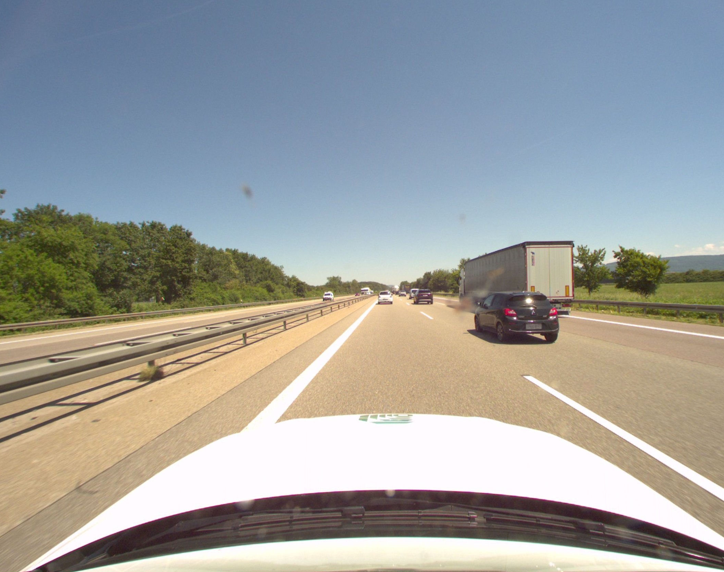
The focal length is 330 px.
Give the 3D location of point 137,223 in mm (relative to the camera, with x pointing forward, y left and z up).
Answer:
(60608, 38973, 10726)

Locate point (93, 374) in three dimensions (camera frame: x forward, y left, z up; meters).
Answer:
(4.63, 3.54, -1.16)

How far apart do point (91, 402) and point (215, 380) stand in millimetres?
1639

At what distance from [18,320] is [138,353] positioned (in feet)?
86.7

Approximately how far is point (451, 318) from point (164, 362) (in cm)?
1321

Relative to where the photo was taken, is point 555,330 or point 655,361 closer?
point 655,361

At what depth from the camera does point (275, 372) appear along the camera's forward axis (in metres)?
6.41

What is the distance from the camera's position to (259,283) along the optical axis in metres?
73.8

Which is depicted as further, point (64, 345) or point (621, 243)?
point (621, 243)

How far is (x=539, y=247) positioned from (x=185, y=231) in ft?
203

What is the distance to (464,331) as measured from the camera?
39.1ft

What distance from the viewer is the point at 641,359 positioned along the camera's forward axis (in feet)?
21.9

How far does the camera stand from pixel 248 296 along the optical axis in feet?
207

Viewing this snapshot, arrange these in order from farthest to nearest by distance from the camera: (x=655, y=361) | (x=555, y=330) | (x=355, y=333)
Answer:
(x=355, y=333) > (x=555, y=330) > (x=655, y=361)

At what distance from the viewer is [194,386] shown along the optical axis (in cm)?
566

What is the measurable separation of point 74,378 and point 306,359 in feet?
13.3

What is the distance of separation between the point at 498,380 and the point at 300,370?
12.0 feet

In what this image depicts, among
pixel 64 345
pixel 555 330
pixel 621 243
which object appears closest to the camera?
pixel 555 330

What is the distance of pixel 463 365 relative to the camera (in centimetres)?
645

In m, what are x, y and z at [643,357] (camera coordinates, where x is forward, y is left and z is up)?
(6.76, -6.07, -1.52)

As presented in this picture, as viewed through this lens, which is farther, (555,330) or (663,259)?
(663,259)

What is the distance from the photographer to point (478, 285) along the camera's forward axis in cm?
2570

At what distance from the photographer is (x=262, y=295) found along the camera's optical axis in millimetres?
67825
